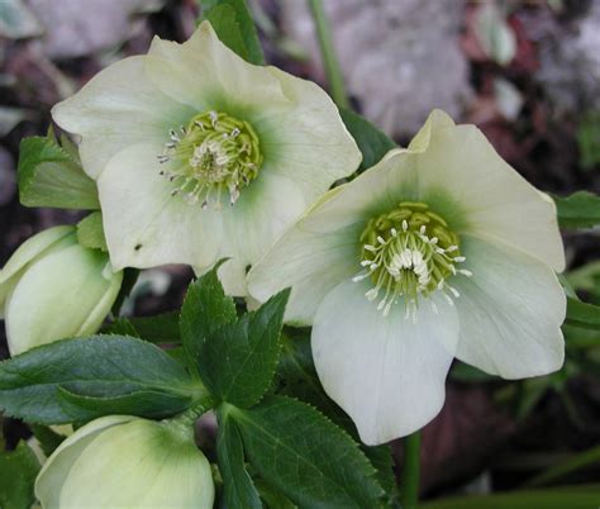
Width-wise, the white hellebore flower @ (423, 277) comes in at 5.9 cm.
To grasp the green nectary ring @ (409, 256), the gripper must open about 2.3 cm.
